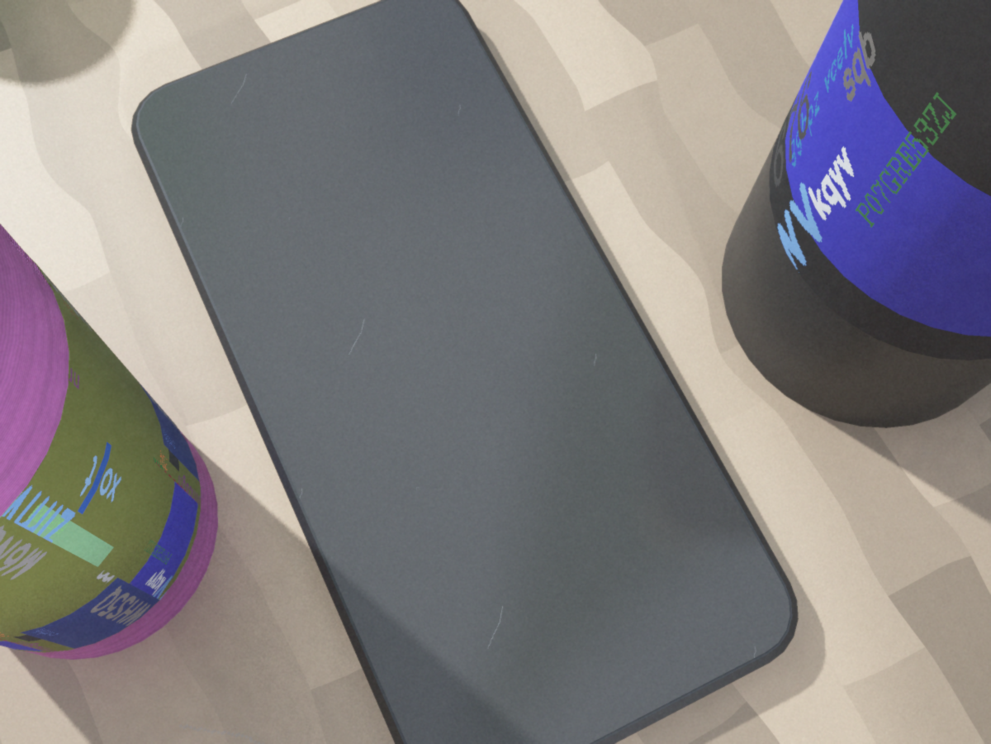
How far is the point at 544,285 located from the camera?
0.22 m

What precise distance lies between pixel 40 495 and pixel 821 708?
0.467 feet

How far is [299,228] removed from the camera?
227mm

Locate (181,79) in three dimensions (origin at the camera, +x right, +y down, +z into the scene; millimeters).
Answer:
(-66, -61, 238)

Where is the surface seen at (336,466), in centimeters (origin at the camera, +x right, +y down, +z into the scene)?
(-3.0, 1.8, 21.1)

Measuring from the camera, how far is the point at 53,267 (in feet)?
0.76

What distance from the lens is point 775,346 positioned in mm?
215

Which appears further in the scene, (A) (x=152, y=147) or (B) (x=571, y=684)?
(A) (x=152, y=147)

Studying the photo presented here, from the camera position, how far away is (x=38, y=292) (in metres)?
0.13

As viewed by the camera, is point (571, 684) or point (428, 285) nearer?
point (571, 684)

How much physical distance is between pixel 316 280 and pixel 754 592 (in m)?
0.10

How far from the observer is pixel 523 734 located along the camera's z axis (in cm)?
19.7

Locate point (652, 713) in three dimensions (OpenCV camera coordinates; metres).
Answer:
(0.028, 0.060, 0.198)

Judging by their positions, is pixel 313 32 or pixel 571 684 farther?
pixel 313 32

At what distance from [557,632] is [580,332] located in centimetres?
5.8

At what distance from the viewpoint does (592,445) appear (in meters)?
0.21

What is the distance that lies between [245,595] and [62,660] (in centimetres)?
3.5

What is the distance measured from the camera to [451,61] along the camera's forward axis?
0.790ft

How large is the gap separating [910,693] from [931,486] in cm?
4.0

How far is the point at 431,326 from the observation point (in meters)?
0.22

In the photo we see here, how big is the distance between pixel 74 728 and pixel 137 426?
0.07 meters
